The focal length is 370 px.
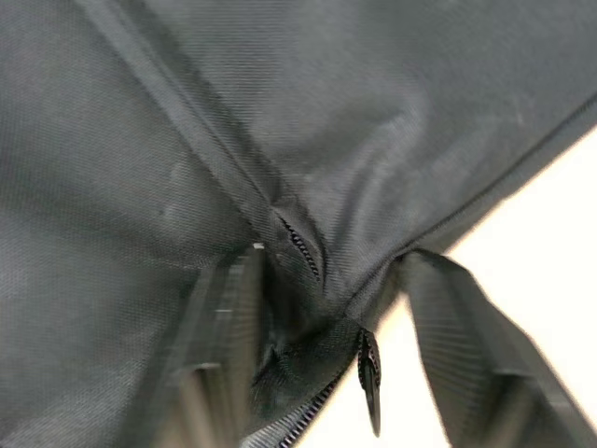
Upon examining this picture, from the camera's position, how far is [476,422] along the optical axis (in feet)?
0.20

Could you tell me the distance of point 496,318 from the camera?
0.07 metres

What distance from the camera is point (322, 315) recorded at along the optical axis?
0.302 ft

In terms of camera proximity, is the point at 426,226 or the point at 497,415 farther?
the point at 426,226

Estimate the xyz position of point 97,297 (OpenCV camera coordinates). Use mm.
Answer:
(-49, 18, 87)

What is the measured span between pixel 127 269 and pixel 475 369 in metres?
0.08

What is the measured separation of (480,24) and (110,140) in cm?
9.0

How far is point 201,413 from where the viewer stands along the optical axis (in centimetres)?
5.8

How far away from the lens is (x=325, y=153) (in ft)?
0.29

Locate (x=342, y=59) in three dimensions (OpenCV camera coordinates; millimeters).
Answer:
(10, -37, 84)

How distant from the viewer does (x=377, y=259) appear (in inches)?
3.56

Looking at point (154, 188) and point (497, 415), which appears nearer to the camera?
point (497, 415)

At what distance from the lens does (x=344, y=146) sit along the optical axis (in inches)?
3.44

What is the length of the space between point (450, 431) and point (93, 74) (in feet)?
0.35

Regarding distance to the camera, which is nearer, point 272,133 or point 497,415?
point 497,415

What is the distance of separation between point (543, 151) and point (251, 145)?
7.2cm

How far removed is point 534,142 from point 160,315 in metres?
0.10

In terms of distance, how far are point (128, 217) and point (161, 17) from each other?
0.153 ft

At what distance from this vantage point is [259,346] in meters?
0.09

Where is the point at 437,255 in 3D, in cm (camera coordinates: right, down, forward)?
(3.1, 0.8, 8.2)

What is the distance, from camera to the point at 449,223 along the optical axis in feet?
0.30
